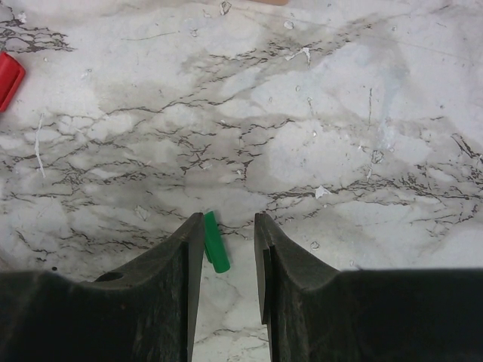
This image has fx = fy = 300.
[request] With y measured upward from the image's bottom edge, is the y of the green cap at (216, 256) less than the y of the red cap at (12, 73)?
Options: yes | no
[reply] yes
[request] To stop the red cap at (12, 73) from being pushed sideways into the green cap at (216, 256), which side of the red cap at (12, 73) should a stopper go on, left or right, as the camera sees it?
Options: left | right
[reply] right
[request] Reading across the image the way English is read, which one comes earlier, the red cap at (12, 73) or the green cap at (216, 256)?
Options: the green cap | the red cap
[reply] the red cap
